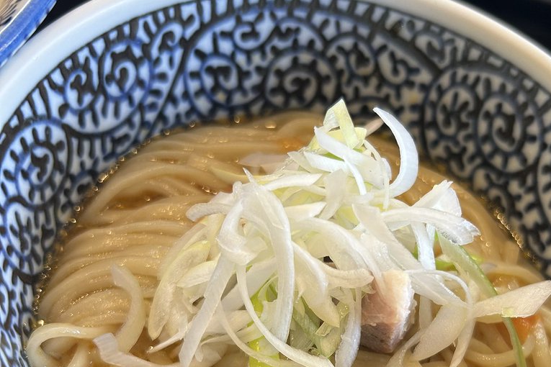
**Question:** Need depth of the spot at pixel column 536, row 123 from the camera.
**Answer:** 11.2 in.

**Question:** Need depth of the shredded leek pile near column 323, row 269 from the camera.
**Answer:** 9.5 in.

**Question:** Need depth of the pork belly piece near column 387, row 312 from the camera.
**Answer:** 9.5 in.

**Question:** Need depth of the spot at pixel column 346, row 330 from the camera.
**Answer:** 9.7 in.

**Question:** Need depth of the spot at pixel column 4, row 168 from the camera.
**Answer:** 9.7 in.

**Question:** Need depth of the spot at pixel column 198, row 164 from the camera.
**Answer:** 11.8 in.

